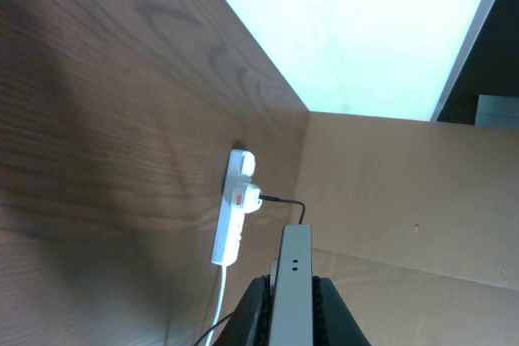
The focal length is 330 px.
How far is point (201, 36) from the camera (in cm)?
45.4
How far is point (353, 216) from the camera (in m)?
0.945
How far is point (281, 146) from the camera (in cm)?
83.8
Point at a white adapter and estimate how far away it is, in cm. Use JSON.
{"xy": [241, 203], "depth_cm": 55.9}
